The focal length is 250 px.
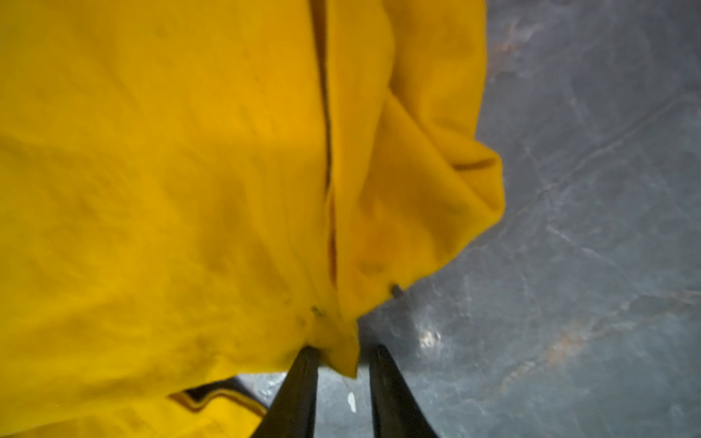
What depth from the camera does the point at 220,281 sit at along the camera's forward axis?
0.079 metres

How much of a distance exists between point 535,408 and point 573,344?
0.029 m

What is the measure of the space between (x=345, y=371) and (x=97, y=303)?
0.264ft

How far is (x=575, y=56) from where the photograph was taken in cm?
7.7

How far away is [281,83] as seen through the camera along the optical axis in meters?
0.063

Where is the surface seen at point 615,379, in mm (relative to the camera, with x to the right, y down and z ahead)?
(105, 58, 94)

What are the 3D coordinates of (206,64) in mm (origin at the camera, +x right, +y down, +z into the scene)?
(-37, -39, 67)

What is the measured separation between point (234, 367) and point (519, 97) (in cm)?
13.4

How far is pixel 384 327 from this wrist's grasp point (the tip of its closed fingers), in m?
0.019

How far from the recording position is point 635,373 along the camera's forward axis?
94 millimetres

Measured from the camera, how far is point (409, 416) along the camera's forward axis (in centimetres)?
6.2

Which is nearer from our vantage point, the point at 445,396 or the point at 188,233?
the point at 188,233

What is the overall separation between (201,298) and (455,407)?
105mm

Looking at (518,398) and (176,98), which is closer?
(176,98)

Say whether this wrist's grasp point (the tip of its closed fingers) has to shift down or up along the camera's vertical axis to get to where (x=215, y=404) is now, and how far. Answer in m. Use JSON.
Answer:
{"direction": "down", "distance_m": 0.019}

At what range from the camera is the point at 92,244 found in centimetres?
7.0

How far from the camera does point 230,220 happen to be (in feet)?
0.244

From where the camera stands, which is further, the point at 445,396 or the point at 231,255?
the point at 445,396

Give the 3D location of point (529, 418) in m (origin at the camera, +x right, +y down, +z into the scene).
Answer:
(0.075, 0.075, 0.099)

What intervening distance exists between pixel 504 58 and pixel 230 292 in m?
0.113

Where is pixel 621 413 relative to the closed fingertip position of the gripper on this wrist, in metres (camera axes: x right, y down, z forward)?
(0.109, 0.021, 0.002)

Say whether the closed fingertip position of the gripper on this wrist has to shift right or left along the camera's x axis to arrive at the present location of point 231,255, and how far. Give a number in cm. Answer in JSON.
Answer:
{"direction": "left", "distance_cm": 3.6}

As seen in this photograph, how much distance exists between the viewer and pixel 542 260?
0.290 feet

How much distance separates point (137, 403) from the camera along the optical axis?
3.78 inches

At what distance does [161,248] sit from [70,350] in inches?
1.63
